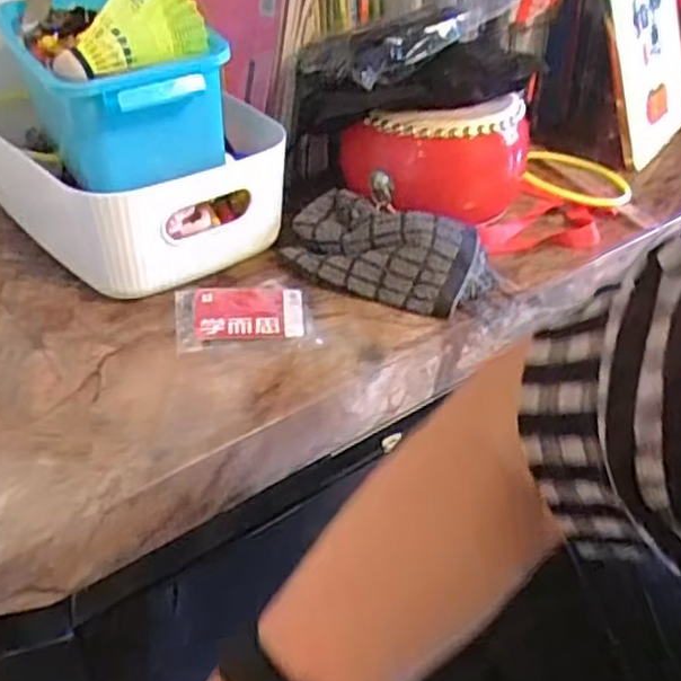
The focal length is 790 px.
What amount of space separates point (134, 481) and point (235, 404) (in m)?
0.094

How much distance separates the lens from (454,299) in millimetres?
649

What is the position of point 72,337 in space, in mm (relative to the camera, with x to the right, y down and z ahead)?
(-208, -2, 624)

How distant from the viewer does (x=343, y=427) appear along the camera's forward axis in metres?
0.614

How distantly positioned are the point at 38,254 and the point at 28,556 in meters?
0.330

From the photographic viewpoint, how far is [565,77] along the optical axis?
96.6 centimetres

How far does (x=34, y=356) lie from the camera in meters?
0.607

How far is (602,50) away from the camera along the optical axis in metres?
1.000

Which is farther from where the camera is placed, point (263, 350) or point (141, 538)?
point (263, 350)

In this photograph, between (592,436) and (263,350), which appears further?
(263,350)

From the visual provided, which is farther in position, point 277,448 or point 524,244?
point 524,244

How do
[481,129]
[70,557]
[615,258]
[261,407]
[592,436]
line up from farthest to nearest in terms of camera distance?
1. [615,258]
2. [481,129]
3. [261,407]
4. [70,557]
5. [592,436]

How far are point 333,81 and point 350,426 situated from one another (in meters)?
0.298

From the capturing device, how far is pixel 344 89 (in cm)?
67.9

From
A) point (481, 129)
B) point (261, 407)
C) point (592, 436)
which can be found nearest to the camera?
point (592, 436)

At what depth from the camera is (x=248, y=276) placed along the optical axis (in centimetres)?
70.2

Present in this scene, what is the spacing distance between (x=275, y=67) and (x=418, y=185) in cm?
17.5

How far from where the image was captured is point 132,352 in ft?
2.011

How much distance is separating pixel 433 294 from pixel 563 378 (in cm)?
34.4

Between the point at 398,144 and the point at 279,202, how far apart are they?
0.421ft

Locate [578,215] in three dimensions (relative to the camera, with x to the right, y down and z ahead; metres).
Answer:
(0.239, -0.125, 0.788)

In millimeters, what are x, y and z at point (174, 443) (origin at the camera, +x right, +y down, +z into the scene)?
(-112, 70, 537)

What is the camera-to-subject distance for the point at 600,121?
1.080 metres
